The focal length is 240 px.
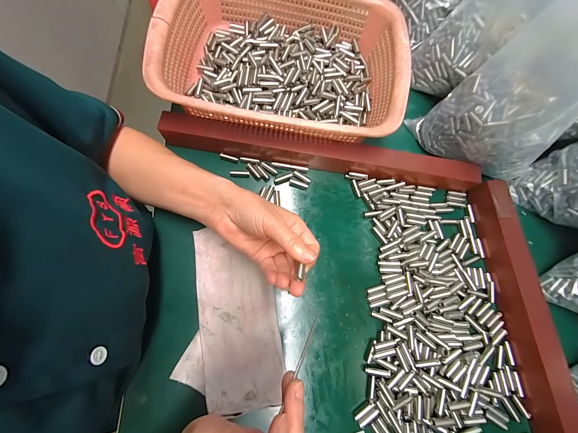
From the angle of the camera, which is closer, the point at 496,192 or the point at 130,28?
the point at 496,192

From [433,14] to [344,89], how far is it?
0.17 meters

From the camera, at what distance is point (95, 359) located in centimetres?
15.6

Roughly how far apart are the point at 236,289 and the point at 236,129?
0.625 ft

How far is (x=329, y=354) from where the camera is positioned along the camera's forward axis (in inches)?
10.76

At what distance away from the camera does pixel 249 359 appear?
26.4 centimetres

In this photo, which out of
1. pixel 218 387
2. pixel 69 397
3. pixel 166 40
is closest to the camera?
pixel 69 397

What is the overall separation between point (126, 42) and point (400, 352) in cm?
175.9

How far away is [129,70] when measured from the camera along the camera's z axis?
4.523ft

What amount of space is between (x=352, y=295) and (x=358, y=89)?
11.13 inches

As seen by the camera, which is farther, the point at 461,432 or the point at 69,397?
the point at 461,432

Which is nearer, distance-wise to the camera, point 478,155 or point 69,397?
point 69,397

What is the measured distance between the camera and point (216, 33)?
360 mm

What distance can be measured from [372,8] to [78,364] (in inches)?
18.80

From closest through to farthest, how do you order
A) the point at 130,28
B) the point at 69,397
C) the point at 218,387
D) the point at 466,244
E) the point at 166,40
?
1. the point at 69,397
2. the point at 218,387
3. the point at 166,40
4. the point at 466,244
5. the point at 130,28

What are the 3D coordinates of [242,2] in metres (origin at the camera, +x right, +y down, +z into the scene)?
(-0.066, -0.300, 0.343)

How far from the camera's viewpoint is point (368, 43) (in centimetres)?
36.5

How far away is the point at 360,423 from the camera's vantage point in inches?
9.90

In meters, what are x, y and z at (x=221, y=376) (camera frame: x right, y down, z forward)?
(-0.071, 0.168, 0.257)

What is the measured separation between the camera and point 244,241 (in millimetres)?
248

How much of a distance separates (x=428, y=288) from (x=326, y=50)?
13.69 inches

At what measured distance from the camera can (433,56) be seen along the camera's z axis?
33.6 cm

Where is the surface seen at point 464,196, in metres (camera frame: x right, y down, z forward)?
(0.238, -0.027, 0.331)
